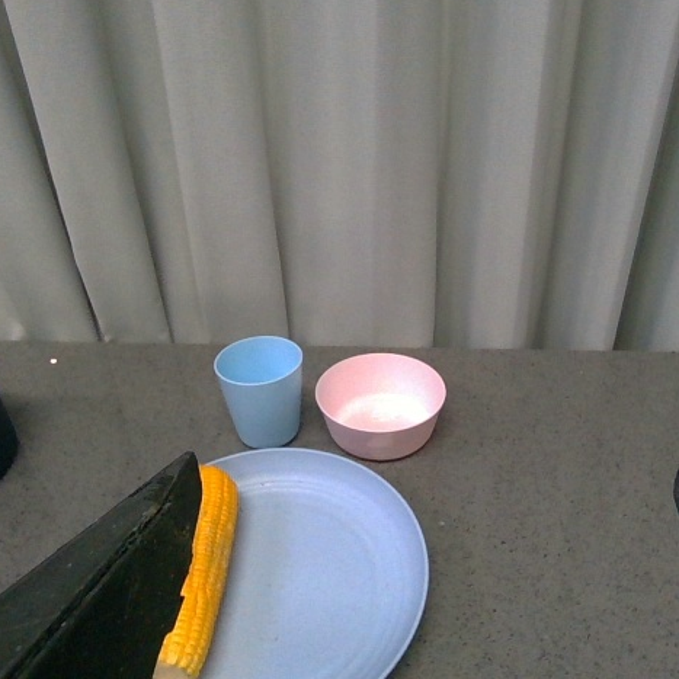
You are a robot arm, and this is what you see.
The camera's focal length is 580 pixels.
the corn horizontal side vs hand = Left.
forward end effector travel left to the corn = 122 millimeters.
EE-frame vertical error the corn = Down by 252 millimeters.
